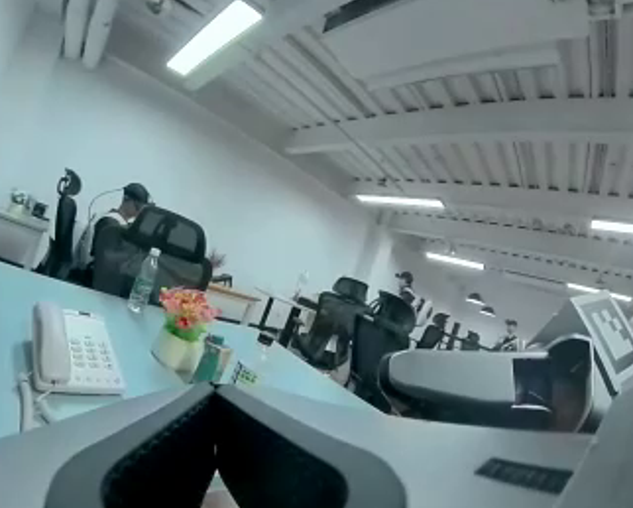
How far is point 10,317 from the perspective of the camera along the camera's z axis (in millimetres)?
418

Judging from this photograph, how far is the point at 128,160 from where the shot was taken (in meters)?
2.733

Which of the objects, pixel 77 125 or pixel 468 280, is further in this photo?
pixel 468 280

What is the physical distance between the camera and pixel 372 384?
157.0 centimetres

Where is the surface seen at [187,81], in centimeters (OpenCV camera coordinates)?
(-139.6, -204.2, 291.2)

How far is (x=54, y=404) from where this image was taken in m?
0.310

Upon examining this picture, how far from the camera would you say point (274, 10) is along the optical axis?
1.891 metres

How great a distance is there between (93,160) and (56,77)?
1.012m

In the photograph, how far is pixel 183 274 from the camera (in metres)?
1.168

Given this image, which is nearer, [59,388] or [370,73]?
[59,388]

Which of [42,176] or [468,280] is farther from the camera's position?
[468,280]

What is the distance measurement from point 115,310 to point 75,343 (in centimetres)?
41.8

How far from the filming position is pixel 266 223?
428.2 centimetres

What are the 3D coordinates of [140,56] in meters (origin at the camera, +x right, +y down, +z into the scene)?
(-1.844, -2.283, 2.531)

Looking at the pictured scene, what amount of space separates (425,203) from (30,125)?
4.882 meters

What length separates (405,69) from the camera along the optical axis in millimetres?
2216

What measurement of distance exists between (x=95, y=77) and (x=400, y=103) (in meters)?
3.343

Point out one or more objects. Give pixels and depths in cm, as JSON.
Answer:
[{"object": "telephone", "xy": [69, 351], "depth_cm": 38.8}]
